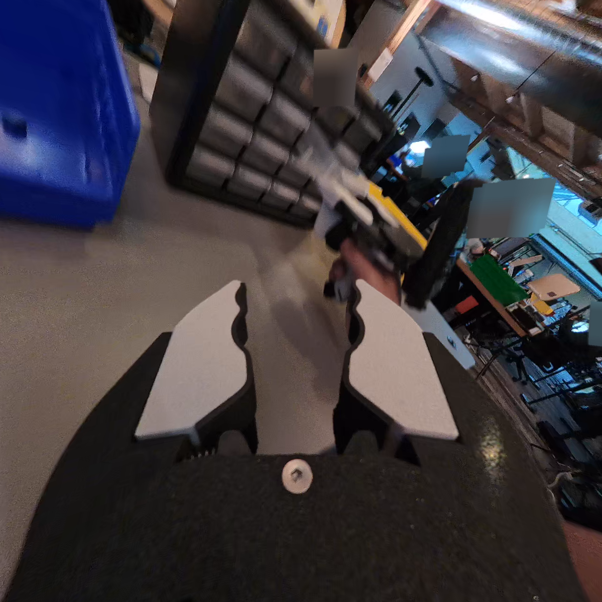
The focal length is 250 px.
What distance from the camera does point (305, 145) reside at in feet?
1.106

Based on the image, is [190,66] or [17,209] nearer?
[17,209]

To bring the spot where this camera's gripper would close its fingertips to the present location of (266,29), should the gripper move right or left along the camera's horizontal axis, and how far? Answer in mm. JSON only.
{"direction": "left", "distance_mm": 30}

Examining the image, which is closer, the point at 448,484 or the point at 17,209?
the point at 448,484

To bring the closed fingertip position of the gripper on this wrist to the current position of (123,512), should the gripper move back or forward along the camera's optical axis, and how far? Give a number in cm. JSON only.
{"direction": "back", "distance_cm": 9.9}

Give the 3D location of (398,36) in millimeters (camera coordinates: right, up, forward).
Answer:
(1732, 4711, 4494)

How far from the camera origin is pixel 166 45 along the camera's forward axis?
11.97 inches

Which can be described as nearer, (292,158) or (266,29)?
(266,29)

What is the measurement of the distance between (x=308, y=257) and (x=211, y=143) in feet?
0.685

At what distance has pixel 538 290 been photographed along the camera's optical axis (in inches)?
80.78

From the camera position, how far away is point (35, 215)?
0.578ft

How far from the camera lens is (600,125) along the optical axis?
297.0cm

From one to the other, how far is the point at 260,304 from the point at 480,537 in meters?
0.254

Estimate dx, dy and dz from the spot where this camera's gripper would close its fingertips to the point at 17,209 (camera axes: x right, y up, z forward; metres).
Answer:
(-0.186, 0.051, 0.024)

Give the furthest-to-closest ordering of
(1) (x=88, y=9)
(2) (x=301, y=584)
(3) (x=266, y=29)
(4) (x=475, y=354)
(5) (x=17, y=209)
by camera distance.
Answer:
(4) (x=475, y=354), (1) (x=88, y=9), (3) (x=266, y=29), (5) (x=17, y=209), (2) (x=301, y=584)

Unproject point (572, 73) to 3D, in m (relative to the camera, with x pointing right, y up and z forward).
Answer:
(3.243, 2.715, 3.019)

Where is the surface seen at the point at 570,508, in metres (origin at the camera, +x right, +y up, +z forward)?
(0.450, -0.346, 0.421)

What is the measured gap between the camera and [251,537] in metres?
0.042

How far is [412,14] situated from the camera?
4230 mm

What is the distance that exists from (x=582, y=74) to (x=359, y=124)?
4.770 m

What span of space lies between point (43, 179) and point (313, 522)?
8.99 inches

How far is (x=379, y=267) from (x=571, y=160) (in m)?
7.159

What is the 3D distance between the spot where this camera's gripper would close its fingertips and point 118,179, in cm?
15.2

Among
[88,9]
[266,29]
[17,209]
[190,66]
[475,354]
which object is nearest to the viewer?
[17,209]

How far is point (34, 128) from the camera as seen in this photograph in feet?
0.782

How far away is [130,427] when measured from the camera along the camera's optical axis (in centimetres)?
6.1

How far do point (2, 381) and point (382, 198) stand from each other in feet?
2.455
